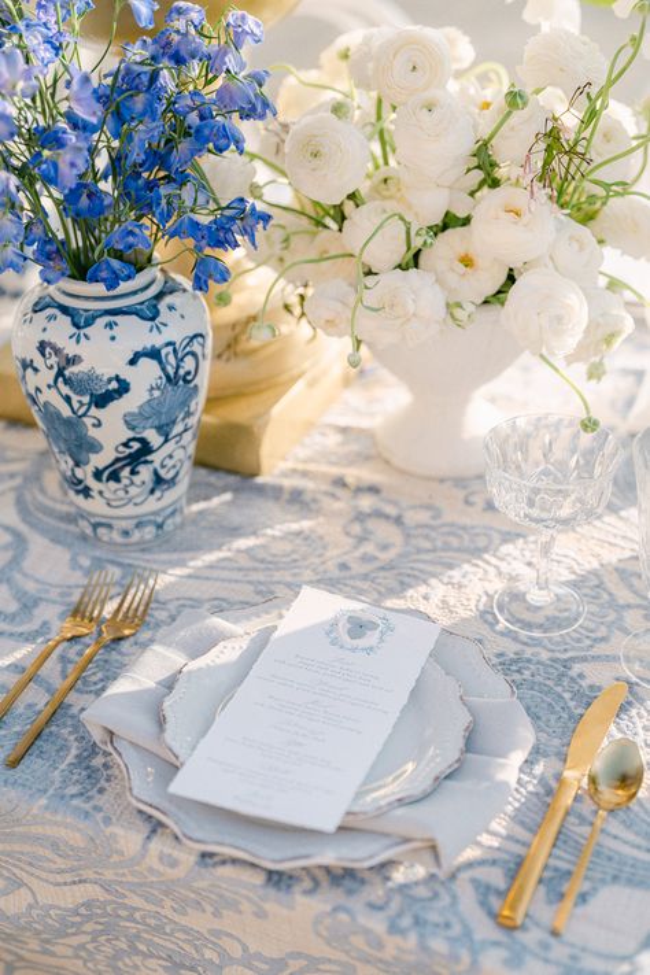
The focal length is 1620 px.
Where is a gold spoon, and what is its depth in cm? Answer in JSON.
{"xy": [606, 797], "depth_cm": 105.4}
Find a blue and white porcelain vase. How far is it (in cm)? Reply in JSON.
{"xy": [117, 396], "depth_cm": 124.1}
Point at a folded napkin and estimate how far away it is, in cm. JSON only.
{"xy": [395, 826], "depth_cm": 100.5}
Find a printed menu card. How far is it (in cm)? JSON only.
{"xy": [310, 712], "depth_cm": 108.5}
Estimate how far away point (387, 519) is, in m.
1.378
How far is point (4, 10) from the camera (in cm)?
110.9
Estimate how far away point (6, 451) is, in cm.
149.4
